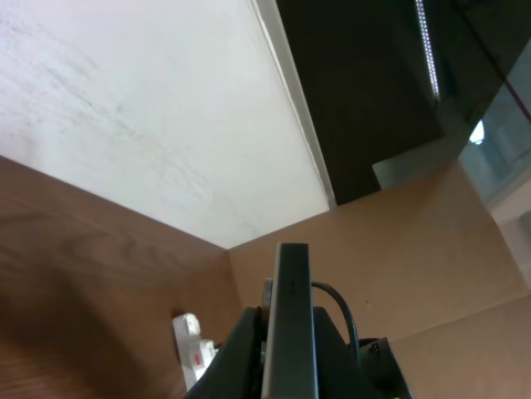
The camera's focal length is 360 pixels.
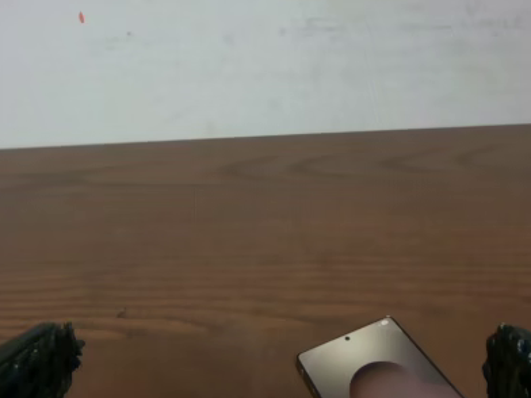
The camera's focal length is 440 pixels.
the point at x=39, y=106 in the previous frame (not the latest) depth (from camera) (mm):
412
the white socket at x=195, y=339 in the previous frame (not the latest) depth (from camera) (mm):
686
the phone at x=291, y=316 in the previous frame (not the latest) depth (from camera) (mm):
81
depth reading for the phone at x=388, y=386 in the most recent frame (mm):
264
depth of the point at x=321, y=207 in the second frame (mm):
454
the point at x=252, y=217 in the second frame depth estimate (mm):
444
